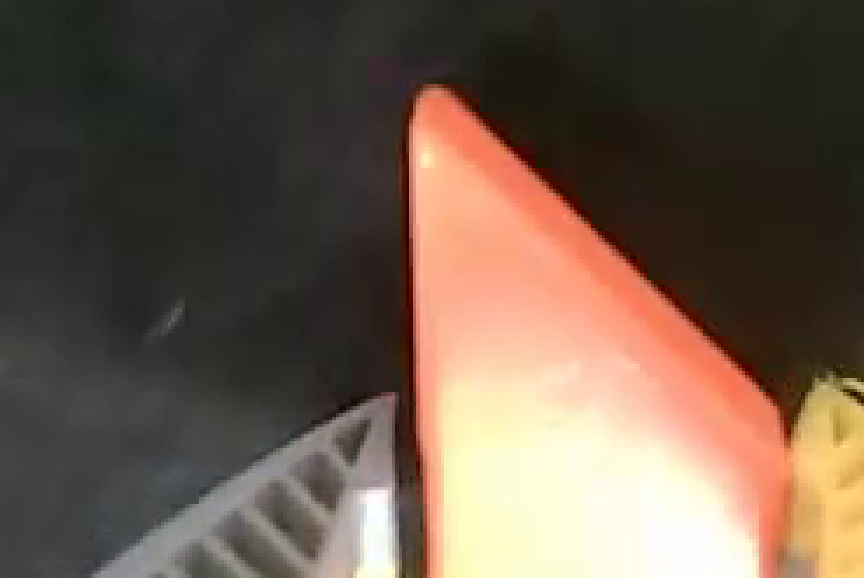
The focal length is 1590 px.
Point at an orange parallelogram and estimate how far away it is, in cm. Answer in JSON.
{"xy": [610, 471], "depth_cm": 11.4}
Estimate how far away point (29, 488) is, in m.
0.123
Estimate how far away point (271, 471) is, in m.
0.115
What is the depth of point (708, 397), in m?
0.112
